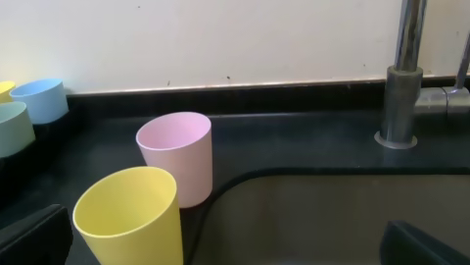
how much left or right till im lined up with the faucet
Answer in cm.
right: 19.6cm
How far forward must the end effector still travel before its fingertips come level with the faucet (cm)?
approximately 28.2cm
Please report the left/right offset of the pink cup from the gripper. Answer in cm.
left: 5.0cm
Along the gripper's pointing direction, how far is the fingertip plane from the pink cup (cm)?
approximately 17.5cm
